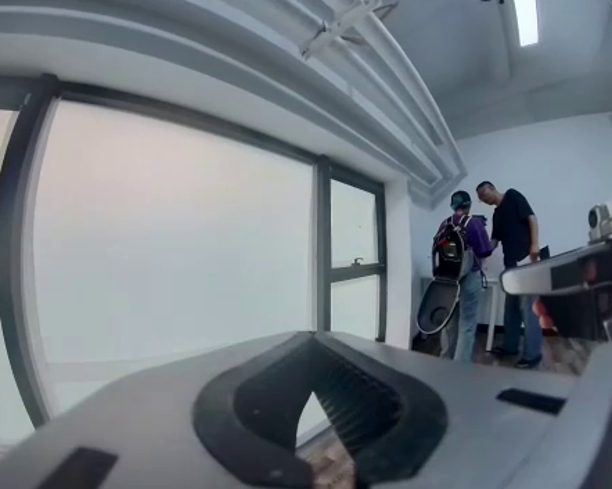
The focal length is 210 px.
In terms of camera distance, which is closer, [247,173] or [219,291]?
[219,291]

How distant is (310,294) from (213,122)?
4.136 ft

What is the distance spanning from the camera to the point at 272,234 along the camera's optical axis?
50.24 inches

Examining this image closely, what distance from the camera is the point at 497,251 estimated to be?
1.947 m

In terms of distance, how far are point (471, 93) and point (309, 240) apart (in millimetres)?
3181

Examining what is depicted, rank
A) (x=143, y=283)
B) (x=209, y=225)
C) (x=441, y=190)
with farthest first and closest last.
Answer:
(x=441, y=190)
(x=209, y=225)
(x=143, y=283)

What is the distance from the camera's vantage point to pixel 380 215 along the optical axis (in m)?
2.096

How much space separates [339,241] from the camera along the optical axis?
1.685 meters

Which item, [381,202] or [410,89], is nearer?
[410,89]

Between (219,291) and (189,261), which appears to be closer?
(189,261)

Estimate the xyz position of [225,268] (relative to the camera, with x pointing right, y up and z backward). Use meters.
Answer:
(-0.429, -0.129, -1.071)

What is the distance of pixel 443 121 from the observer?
49.78 inches

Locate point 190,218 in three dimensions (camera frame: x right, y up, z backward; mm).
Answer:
(-572, 123, -951)

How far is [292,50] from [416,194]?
6.713 feet

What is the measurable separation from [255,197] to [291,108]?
0.543m

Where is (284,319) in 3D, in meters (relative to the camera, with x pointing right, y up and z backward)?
(-0.138, -0.486, -1.321)

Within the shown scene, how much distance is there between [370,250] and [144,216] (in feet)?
6.020

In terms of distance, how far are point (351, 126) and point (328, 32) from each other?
29.49 inches

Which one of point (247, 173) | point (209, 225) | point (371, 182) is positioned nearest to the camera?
point (209, 225)

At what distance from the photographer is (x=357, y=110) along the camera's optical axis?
1258mm

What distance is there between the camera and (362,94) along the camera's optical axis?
3.439ft

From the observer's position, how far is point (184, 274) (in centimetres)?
92.7

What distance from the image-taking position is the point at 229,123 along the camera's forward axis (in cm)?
102.1
